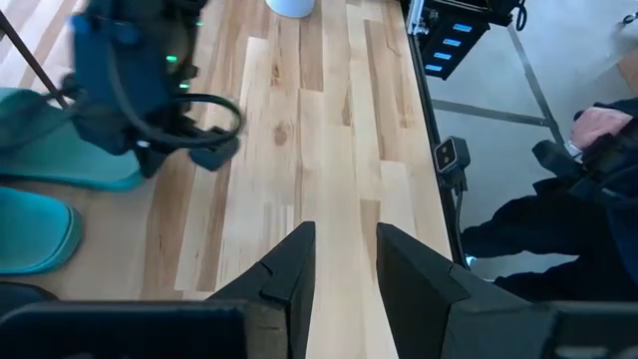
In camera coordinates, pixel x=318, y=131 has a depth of 0.51 metres.
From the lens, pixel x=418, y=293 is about 0.07 metres away.
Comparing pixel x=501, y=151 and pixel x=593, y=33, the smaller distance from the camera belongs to pixel x=501, y=151.
